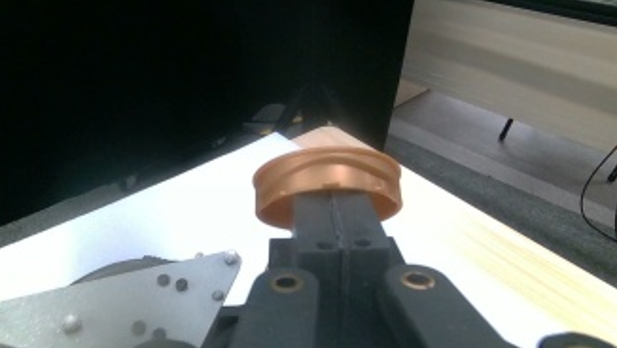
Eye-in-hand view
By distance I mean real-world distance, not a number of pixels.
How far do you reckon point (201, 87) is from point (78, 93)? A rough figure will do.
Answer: A straight line from point (201, 87) to point (78, 93) would be 34 cm long.
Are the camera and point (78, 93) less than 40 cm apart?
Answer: Nope
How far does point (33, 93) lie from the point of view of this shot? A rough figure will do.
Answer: From where the picture was taken, point (33, 93) is about 96 cm away.
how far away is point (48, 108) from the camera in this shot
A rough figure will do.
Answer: Looking through the camera, point (48, 108) is about 100 cm away.
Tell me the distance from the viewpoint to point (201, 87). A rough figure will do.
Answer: From the lens, point (201, 87) is about 124 cm away.
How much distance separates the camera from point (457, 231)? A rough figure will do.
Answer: The depth of point (457, 231) is 47 cm.
